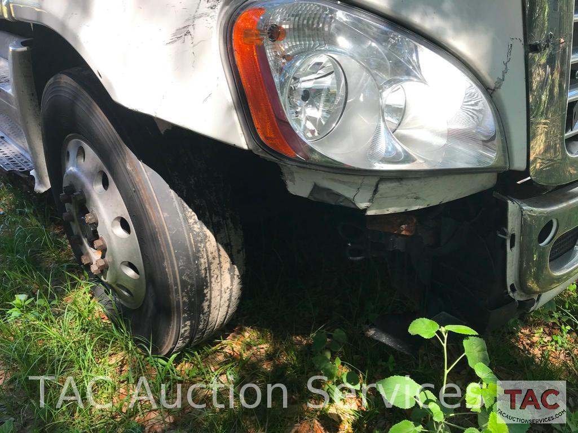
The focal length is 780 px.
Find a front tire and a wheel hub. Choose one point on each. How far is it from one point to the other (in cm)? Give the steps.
Front tire: at (141, 218), depth ≈ 206.4 cm
Wheel hub: at (101, 222), depth ≈ 227.9 cm
Difference in the image plane ≈ 15.5 cm
Depth difference = 227.9 - 206.4 = 21.5 cm
Straight-line distance = √(difference in the image plane² + depth difference²) = √(15.5² + 21.5²) = 26.5 cm
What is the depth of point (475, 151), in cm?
175.0
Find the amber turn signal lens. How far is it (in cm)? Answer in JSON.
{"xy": [262, 85], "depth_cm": 166.0}
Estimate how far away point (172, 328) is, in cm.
217.6
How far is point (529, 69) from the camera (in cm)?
176.4
